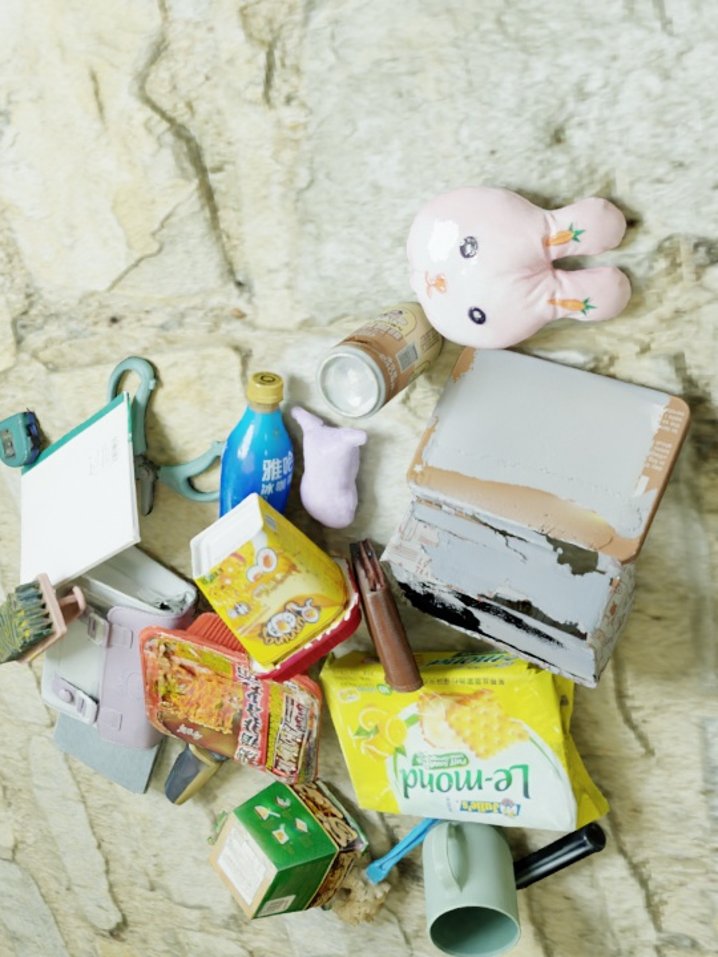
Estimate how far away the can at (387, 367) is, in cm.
93.0
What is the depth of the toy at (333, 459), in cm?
105.5
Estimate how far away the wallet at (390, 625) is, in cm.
104.3
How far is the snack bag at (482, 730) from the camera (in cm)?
108.1
